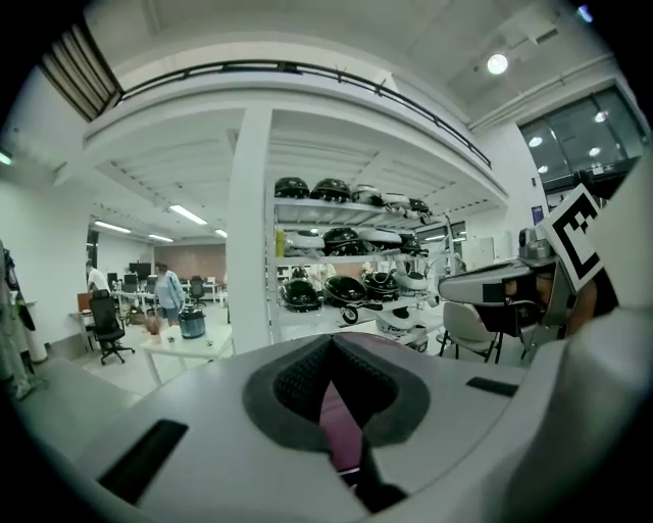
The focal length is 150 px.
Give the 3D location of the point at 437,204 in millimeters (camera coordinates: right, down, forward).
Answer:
(3011, -1487, 3606)

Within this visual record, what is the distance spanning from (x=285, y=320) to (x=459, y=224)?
547.6 centimetres

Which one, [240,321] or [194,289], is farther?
[194,289]

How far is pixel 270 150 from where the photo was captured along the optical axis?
1.708m

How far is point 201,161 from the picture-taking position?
154.1cm

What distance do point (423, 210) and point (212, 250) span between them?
6119mm

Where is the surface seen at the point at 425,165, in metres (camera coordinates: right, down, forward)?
(1.569, -1.485, 2.004)

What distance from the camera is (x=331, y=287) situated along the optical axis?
1.345 m

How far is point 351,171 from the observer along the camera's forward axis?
232.5 cm

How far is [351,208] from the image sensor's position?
46.53 inches

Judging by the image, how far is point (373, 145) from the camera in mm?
1431

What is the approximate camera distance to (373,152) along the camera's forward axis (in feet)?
6.015

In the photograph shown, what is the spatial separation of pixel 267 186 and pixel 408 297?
5.130ft

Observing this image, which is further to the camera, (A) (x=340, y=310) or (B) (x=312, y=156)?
(B) (x=312, y=156)

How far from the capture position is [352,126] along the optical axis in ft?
3.791

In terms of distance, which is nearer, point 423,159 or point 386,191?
point 423,159

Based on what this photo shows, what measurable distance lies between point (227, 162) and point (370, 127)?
6.180 feet

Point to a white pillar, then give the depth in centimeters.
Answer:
(250,235), 83.4 centimeters
